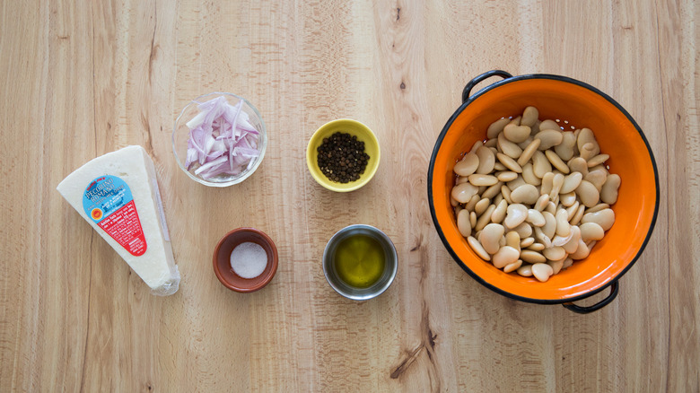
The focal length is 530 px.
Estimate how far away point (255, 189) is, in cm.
57.5
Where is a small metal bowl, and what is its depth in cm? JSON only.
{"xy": [387, 261], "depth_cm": 55.6}
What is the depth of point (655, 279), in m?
0.577
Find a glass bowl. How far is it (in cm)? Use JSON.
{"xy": [185, 136], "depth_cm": 57.0}
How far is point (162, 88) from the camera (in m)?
0.579
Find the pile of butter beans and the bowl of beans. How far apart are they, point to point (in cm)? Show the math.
Pile of butter beans: at (534, 195), depth ≈ 51.9 cm
Bowl of beans: at (543, 188), depth ≈ 52.0 cm
Difference in the image plane ≈ 1.1 cm
Depth difference = 52.0 − 51.9 = 0.1 cm
Straight-line distance = √(difference in the image plane² + depth difference²) = √(1.1² + 0.1²) = 1.1 cm
